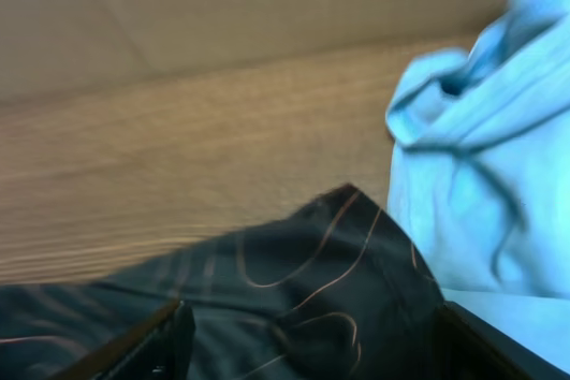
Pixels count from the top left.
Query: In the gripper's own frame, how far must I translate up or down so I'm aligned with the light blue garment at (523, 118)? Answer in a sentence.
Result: Go 0.038 m up.
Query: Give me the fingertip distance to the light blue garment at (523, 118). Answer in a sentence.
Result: The gap is 0.123 m.
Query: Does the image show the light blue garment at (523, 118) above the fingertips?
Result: Yes.
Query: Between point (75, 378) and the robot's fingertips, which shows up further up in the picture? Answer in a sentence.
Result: In the picture, the robot's fingertips appear further up.
